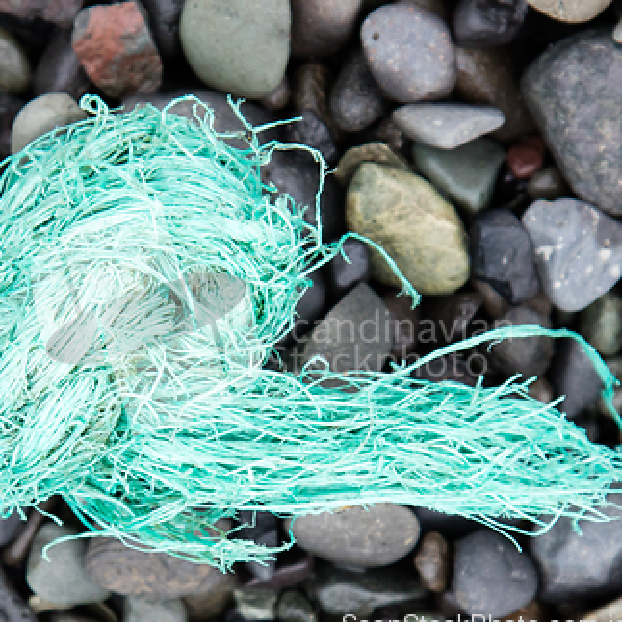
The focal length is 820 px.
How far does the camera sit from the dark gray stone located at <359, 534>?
Estimated at 23.3 centimeters.
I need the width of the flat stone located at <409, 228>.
2.7 centimeters wide.
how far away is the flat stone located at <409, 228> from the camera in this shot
Approximately 23.3 centimeters.
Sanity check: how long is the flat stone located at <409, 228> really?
I'd say 4.4 centimeters.
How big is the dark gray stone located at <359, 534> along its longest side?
around 3.6 centimeters
